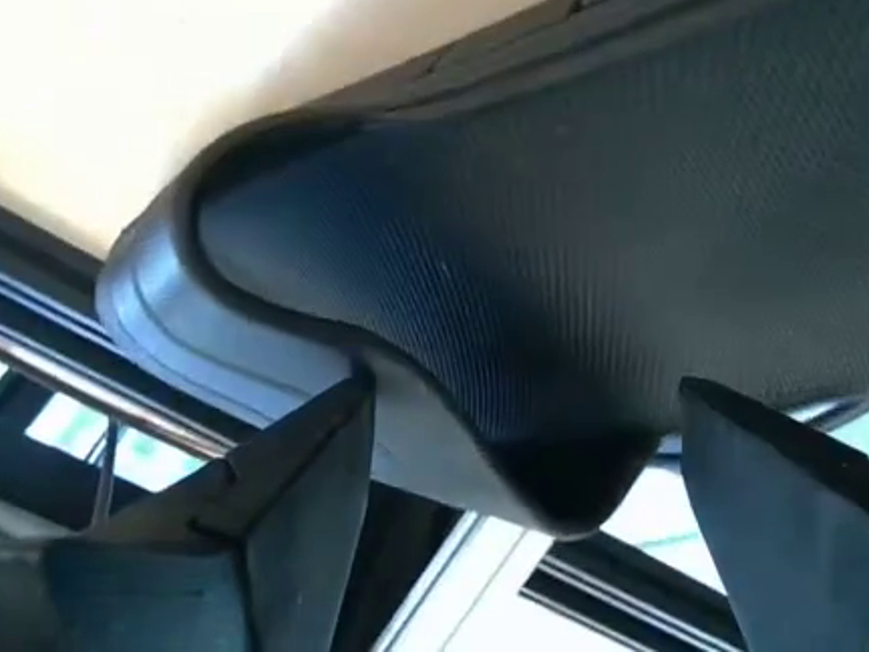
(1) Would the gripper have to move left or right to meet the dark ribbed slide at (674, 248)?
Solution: Right
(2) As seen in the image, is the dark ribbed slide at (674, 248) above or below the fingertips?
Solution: Above
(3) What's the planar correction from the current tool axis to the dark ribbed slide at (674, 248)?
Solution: Right: 2.3 cm / up: 2.5 cm
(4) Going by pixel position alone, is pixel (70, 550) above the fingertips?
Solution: No
